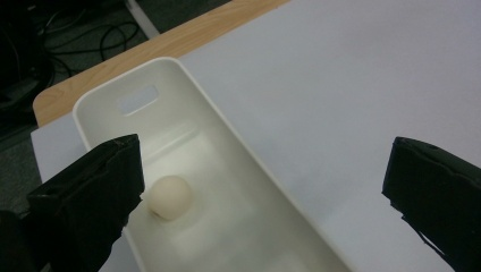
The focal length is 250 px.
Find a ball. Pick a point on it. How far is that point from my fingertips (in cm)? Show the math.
Where the fingertips would meet: at (261, 152), depth ≈ 11.4 cm
Ball: at (169, 197), depth ≈ 24.5 cm
Forward = object depth − fingertip depth = 24.5 − 11.4 = 13.1 cm
Right of the fingertips ≈ -8.0 cm
Down from the fingertips ≈ 5.4 cm
Total distance = √(forward² + right² + down²) = √(13.1² + (-8.0)² + 5.4²) = 16.3 cm
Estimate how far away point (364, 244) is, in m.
0.217
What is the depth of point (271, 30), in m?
0.377
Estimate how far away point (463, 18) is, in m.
0.357
